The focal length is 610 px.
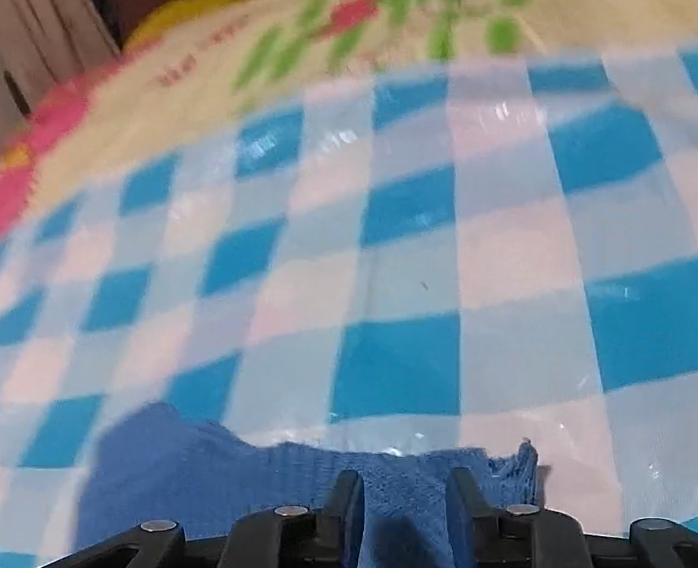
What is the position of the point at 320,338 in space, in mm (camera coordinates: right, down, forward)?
(-13, 25, 281)

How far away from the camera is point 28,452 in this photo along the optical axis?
32.4 centimetres

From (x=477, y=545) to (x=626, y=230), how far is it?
20.0 cm

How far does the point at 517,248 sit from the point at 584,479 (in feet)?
0.392

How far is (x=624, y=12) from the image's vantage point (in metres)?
0.442

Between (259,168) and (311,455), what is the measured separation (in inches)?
10.86

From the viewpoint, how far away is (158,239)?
43.2cm

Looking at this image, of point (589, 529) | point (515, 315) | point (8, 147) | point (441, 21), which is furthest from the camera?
point (8, 147)

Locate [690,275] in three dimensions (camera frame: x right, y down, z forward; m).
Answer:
(0.135, -0.006, 0.215)

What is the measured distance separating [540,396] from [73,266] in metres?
0.379

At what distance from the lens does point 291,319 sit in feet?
0.991

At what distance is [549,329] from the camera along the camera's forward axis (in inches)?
9.19

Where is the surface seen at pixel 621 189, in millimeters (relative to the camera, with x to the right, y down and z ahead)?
(125, -46, 261)

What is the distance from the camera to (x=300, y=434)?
242 mm

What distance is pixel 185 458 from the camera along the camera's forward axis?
0.700 feet

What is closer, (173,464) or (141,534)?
(141,534)

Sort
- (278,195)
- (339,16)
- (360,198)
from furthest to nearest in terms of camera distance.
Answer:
(339,16) > (278,195) > (360,198)

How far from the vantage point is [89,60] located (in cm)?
201.9

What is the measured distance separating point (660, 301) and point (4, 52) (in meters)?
2.435

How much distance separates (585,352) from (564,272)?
0.143 ft

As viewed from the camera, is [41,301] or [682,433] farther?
[41,301]

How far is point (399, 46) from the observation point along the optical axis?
47.3cm

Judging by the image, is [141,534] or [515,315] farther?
[515,315]
